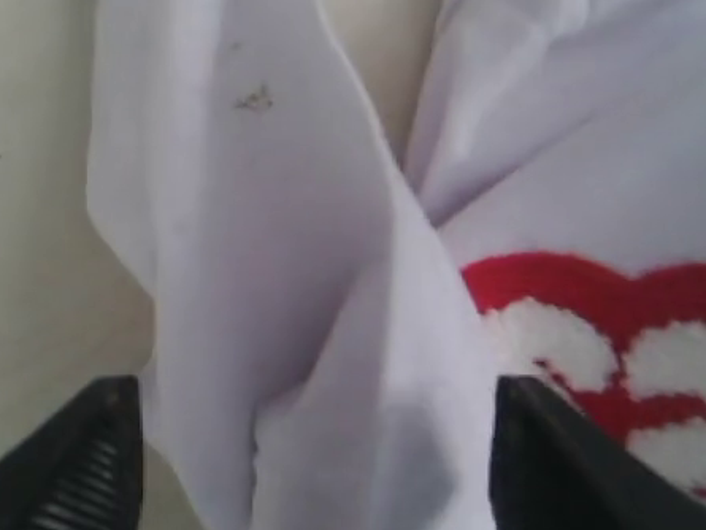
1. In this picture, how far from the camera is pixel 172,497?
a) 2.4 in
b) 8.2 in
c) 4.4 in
b
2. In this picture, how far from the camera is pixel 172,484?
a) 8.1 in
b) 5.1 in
a
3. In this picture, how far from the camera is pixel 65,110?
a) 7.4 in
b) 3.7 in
a
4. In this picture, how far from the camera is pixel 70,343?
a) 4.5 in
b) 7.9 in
b
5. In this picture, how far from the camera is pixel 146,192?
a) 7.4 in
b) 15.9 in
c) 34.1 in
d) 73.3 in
a
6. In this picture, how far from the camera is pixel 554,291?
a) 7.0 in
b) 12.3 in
a
